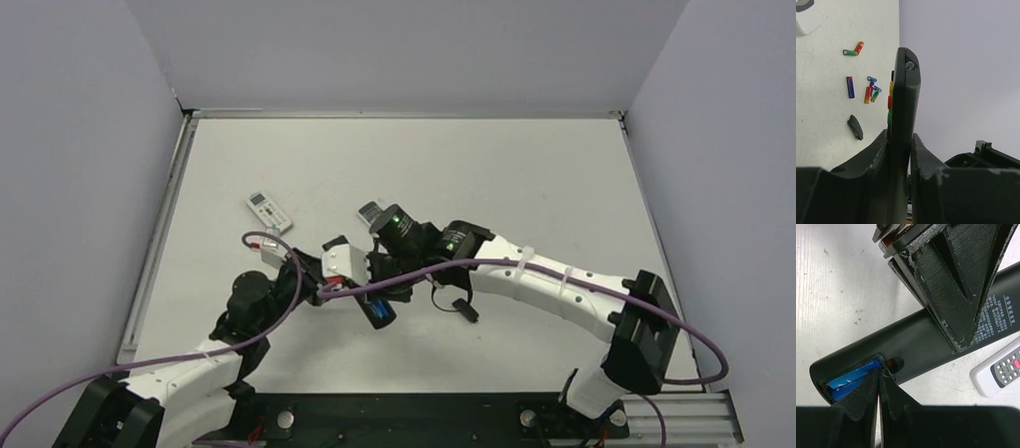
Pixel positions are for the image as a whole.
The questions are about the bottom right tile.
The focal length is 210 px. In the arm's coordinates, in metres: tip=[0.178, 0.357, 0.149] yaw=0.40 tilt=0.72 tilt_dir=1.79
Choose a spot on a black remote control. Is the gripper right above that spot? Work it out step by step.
Black remote control: pixel (1007, 314)
Where the gripper would land: (864, 344)
Error right in the image: about 0.087 m
Error up in the image: about 0.042 m
Image right, in the arm's axes = (cos(yaw), sin(yaw)) = (cos(0.40), sin(0.40)) = (0.921, 0.389)
Image up, in the arm's axes = (-sin(yaw), cos(yaw)) = (-0.389, 0.921)
Move = error right * image right + error up * image up = 0.087 * (0.921, 0.389) + 0.042 * (-0.389, 0.921) = (0.064, 0.073) m
New position = tip + move = (0.178, 0.357) + (0.064, 0.073) = (0.242, 0.430) m
Length of the move = sqrt(0.064^2 + 0.073^2) = 0.097 m
Lined up (within 0.02 m)? 0.097 >= 0.02, so no
